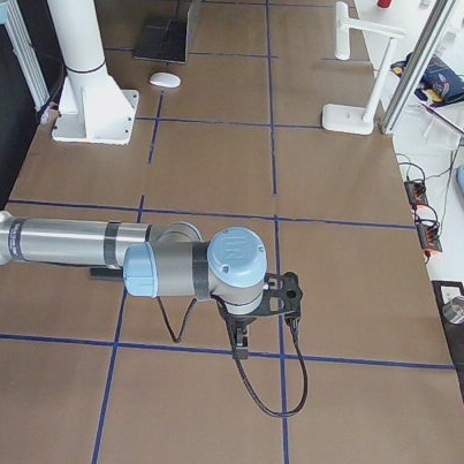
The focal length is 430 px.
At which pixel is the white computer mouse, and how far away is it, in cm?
(164, 80), 157.8 cm
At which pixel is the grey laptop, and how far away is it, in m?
(165, 40), 1.747 m
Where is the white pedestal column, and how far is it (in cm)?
(93, 107), 137.8 cm
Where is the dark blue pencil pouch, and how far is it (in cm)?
(440, 83), 172.0 cm
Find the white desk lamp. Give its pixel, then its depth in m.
(339, 118), 1.456 m
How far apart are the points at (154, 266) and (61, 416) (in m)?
0.568
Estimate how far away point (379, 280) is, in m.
1.122
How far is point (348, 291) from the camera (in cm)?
110.8
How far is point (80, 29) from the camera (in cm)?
116.7
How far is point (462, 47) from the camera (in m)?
1.928
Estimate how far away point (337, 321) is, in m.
1.058
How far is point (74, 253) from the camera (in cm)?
71.1
